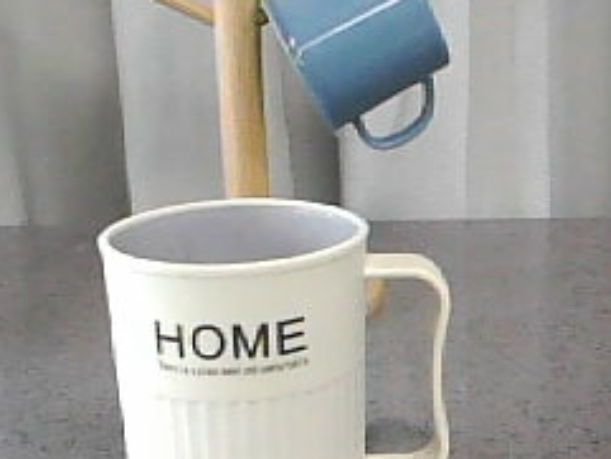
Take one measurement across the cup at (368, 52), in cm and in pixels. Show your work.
True size ≈ 6.5 cm
Opposite edges: (309, 82), (435, 19)
Size in pixels = √((435 - 309)² + (82 - 19)²) = 141 px
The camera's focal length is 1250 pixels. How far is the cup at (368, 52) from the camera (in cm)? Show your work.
Distance from the camera = focal length × true size / size in pixels = 1250 × 6.5 / 141 = 57.6 cm
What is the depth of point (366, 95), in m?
0.578
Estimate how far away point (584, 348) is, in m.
0.549
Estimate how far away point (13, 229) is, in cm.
77.0
